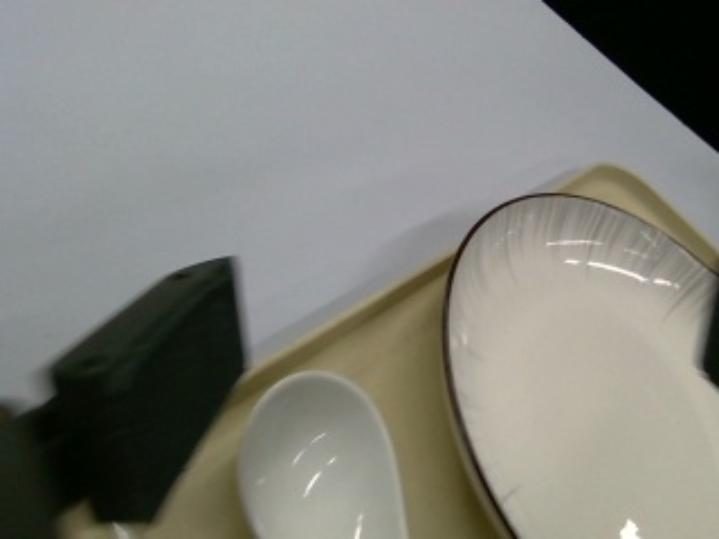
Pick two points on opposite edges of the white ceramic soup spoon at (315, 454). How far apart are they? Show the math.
Actual size ~ 4.3 cm
Edge pixels: (239, 454), (394, 454)
Size in pixels = 394 - 239 = 155 px
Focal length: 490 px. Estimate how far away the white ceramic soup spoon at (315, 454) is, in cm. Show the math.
Distance from the camera = focal length * actual size / size in pixels = 490 * 4.3 / 155 = 13.6 cm
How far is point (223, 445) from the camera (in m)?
0.134
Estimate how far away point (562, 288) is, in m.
0.225
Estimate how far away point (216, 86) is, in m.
0.224
